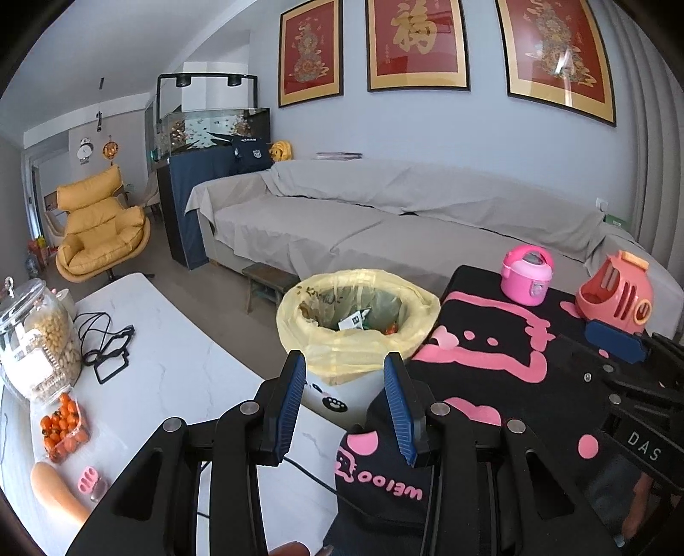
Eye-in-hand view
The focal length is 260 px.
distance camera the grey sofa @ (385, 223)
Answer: 122.8 centimetres or so.
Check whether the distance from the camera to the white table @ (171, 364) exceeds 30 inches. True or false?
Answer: False.
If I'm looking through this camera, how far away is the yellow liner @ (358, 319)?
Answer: Close to 51.9 centimetres.
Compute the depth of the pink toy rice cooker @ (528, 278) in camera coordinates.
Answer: Roughly 42.0 centimetres.
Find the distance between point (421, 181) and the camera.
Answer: Roughly 128.3 centimetres.
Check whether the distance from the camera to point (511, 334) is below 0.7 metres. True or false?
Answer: True.
